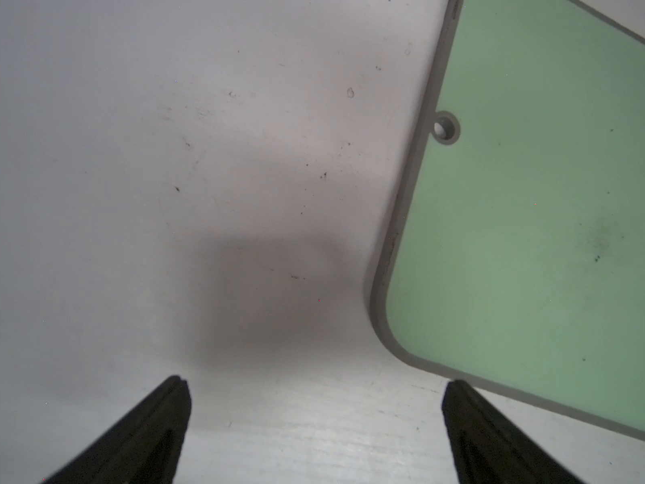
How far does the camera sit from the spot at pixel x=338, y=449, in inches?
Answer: 5.3 inches.
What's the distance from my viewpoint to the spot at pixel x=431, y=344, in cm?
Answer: Somewhere near 14.2 centimeters.
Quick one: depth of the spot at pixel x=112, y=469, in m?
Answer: Depth: 0.061 meters.
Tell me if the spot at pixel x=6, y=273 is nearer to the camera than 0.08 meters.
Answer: No.
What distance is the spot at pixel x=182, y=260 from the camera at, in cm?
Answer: Around 12.8 centimeters.
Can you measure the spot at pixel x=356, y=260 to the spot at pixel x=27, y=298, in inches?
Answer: Looks like 5.8 inches.
